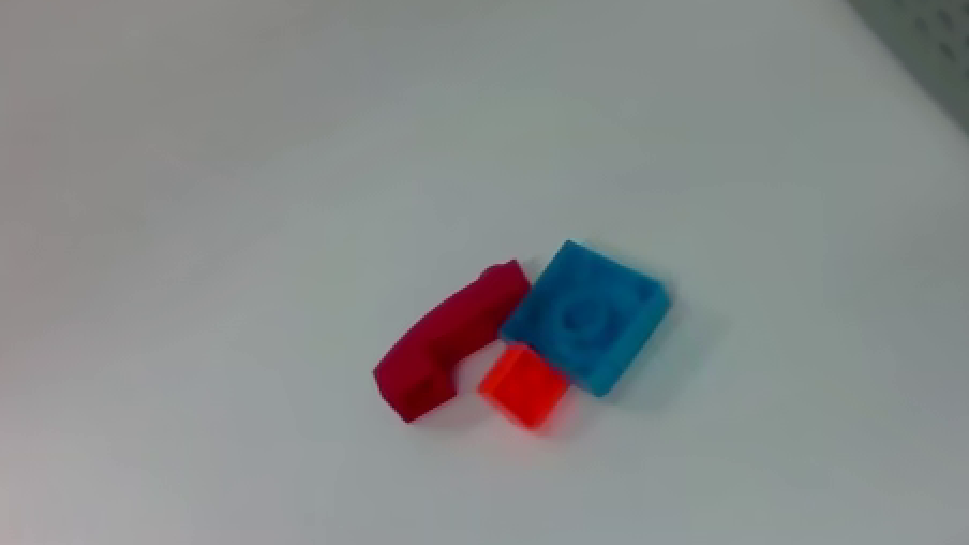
### If a flashlight at the curved red block at 416,370 were aimed straight at the blue block at 592,310, which way across the photo would its beam point, left or right? Answer in JSON.
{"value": "right"}

### Which direction, left or right, must x grow across the image so that the curved red block at 416,370 gets a larger x than the blue block at 592,310? Answer in JSON.
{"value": "left"}

### Which would hide a smaller part of the camera image when carried close to the lens, the small orange block at 526,389 or the blue block at 592,310? Answer in JSON.
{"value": "the small orange block"}

